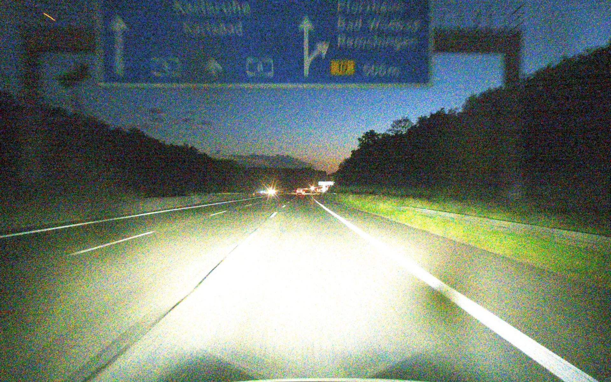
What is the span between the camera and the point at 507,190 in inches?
868

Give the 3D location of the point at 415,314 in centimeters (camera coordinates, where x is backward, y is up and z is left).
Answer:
(-649, -153, -133)

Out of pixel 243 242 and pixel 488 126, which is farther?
pixel 488 126

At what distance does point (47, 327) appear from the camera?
18.3 ft

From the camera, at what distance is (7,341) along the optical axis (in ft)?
16.6

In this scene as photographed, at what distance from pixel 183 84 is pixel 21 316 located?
15777 mm

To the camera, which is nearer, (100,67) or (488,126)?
(100,67)

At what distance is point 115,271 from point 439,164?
28.6 meters

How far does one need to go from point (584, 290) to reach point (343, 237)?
9.32 m

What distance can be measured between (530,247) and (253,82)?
12839mm

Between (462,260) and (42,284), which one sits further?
(462,260)

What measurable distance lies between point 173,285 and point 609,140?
1879 cm

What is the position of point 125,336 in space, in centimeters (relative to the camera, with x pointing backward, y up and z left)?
(-524, -144, 189)

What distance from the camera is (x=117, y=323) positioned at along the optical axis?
581cm

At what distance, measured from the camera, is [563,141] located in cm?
2412

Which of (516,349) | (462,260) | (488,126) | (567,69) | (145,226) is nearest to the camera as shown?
(516,349)

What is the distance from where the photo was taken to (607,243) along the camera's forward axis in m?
9.11

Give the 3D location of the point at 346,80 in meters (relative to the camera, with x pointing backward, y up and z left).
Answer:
(-20.86, 4.17, -1.47)

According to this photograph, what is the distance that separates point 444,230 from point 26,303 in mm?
14845

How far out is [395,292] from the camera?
789cm

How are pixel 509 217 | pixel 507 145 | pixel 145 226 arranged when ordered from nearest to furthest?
pixel 509 217, pixel 145 226, pixel 507 145

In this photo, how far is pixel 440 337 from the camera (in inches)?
219

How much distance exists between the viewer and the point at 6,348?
4.82m
